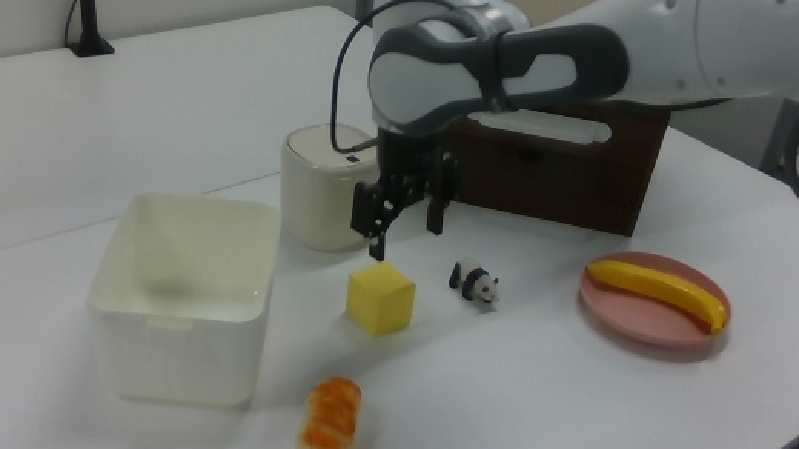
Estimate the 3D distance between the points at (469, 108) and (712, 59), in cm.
20.6
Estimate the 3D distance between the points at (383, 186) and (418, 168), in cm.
4.7
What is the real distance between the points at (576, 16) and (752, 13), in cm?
13.5
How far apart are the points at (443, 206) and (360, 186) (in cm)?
12.7
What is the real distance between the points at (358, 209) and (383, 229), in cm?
4.0
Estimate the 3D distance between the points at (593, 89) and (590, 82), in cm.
0.7
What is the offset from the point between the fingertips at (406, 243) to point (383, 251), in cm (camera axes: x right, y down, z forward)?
-2.9, 0.9, -3.8
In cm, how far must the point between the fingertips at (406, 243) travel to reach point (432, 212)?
5.0
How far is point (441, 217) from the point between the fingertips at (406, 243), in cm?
5.3
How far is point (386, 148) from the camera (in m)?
1.027
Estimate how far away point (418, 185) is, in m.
1.074
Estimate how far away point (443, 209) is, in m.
1.123
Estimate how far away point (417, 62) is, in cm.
82.3
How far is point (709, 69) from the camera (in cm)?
69.3
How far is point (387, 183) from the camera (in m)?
1.045
